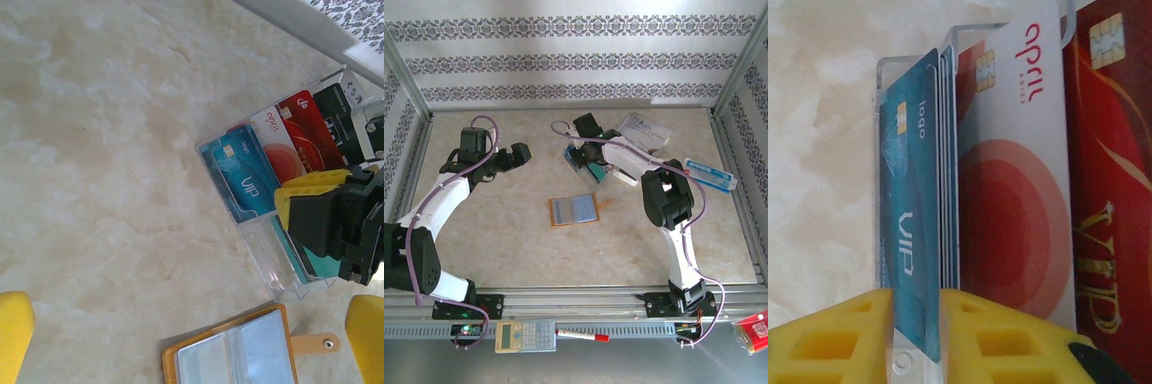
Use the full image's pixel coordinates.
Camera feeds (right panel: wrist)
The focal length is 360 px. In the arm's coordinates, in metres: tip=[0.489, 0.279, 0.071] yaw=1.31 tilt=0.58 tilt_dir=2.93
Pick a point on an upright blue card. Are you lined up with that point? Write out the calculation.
Upright blue card: at (913, 223)
Going straight down, the gripper lands at: (918, 295)
Error right in the image ≈ -0.002 m
Error up in the image ≈ 0.021 m
Image right, in the arm's axes = (cos(yaw), sin(yaw)) = (cos(1.31), sin(1.31)) = (0.258, 0.966)
Image up, in the arm's axes = (-sin(yaw), cos(yaw)) = (-0.966, 0.258)
Move = error right × image right + error up × image up = -0.002 × (0.258, 0.966) + 0.021 × (-0.966, 0.258) = (-0.021, 0.003) m
New position = tip + move = (0.489, 0.279) + (-0.021, 0.003) = (0.468, 0.282) m
Distance to move = √((-0.021)² + 0.003²) = 0.021 m
Lined up (within 0.02 m)? 0.021 ≥ 0.02, so no
